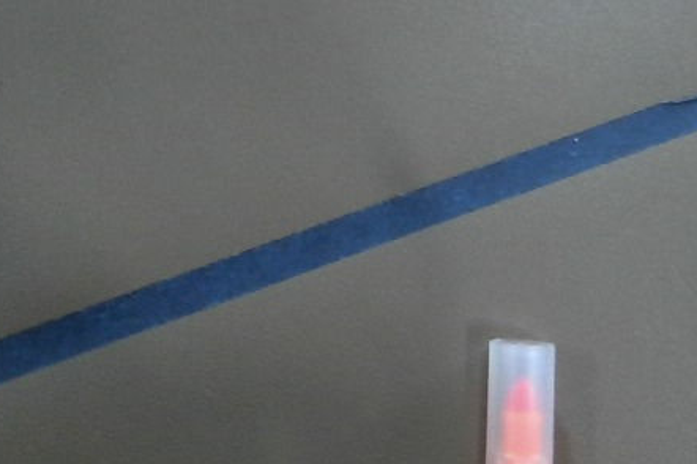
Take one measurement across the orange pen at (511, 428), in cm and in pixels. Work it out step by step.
True span ≈ 1.5 cm
Opposite edges: (488, 428), (552, 430)
Apparent span = √((552 − 488)² + (430 − 428)²) = 64 px
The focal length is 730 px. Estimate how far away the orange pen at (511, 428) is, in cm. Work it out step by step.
Distance = focal length × true span / apparent span = 730 × 1.5 / 64 = 17.1 cm
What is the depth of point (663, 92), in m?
0.19
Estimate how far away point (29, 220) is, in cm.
18.0
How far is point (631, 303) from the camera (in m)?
0.18
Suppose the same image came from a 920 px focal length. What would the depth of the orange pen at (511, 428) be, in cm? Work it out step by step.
Distance = focal length × true span / apparent span = 920 × 1.5 / 64 = 21.6 cm
